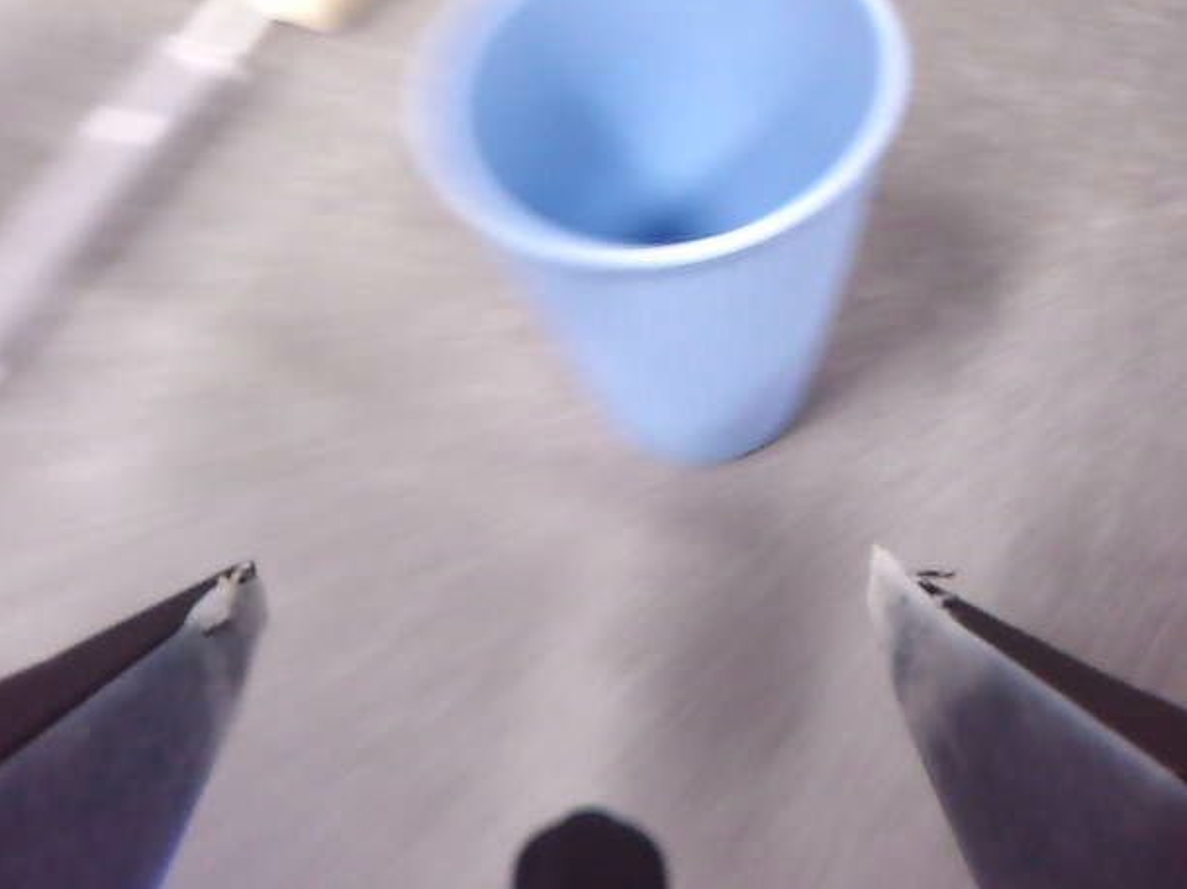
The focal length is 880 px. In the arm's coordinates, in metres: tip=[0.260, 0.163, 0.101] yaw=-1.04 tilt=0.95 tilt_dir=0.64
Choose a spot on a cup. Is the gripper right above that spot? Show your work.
Cup: at (706, 331)
Spot straight below the gripper: (628, 730)
Error right in the picture ~ 0.024 m
Error up in the picture ~ 0.052 m
Picture right, in the arm's axes = (cos(yaw), sin(yaw)) = (cos(-1.04), sin(-1.04)) = (0.506, -0.862)
Picture up, in the arm's axes = (-sin(yaw), cos(yaw)) = (0.862, 0.506)
Move = error right * picture right + error up * picture up = 0.024 * (0.506, -0.862) + 0.052 * (0.862, 0.506) = (0.057, 0.006) m
New position = tip + move = (0.260, 0.163) + (0.057, 0.006) = (0.317, 0.169) m
Length of the move = sqrt(0.057**2 + 0.006**2) = 0.057 m
Lined up (within 0.02 m)? 0.057 >= 0.02, so no
